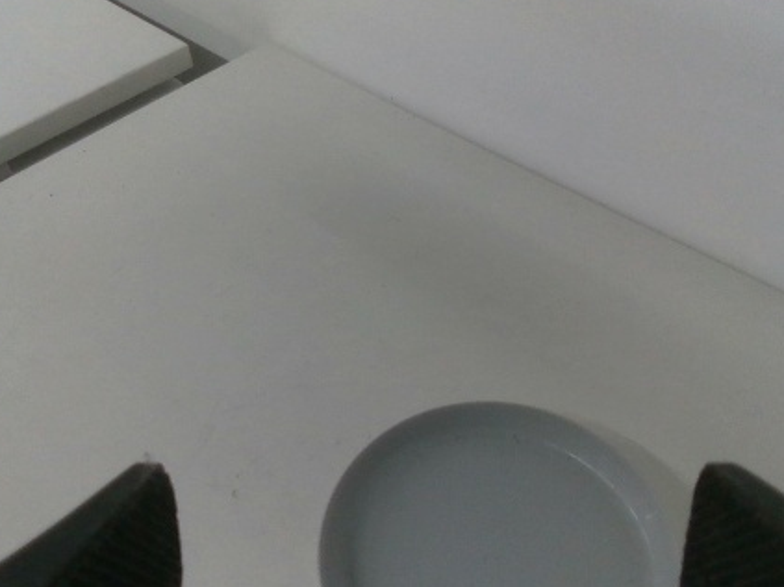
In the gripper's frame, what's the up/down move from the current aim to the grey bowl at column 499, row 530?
down by 218 millimeters

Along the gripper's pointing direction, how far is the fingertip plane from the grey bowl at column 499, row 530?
307 millimeters

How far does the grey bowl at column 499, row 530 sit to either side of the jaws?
right by 56 millimeters

